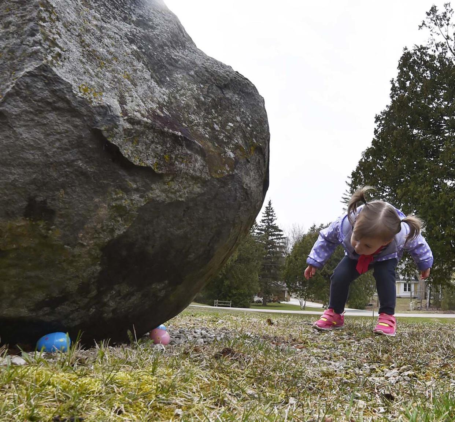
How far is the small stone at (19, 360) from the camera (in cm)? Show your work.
Edges: (10, 361), (26, 361)
True span ~ 8.2 cm
Span in pixels = 26 - 10 = 16 px
Focal length ~ 420 px
Depth = focal length * true span / span in pixels = 420 * 8.2 / 16 = 215.2 cm
